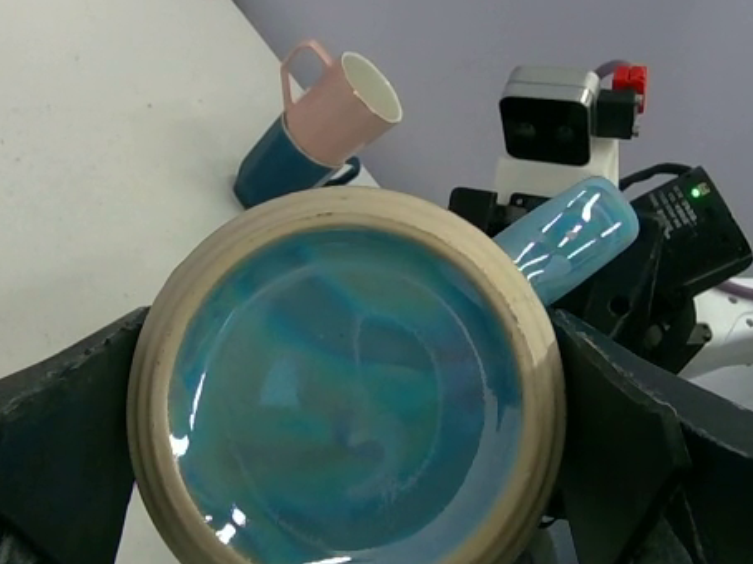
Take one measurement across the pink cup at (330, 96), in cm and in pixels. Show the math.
Actual span: about 10.9 cm
Edges: (287, 129), (373, 64)
Span in the image = sqrt((373 - 287)^2 + (129 - 64)^2) = 108 px
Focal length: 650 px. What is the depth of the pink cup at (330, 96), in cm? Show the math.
Depth = focal length * actual span / span in the image = 650 * 10.9 / 108 = 65.6 cm
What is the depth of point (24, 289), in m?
0.481
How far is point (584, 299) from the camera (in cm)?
26.9
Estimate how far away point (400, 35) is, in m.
0.911
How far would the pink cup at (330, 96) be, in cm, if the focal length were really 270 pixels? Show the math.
Depth = focal length * actual span / span in the image = 270 * 10.9 / 108 = 27.2 cm
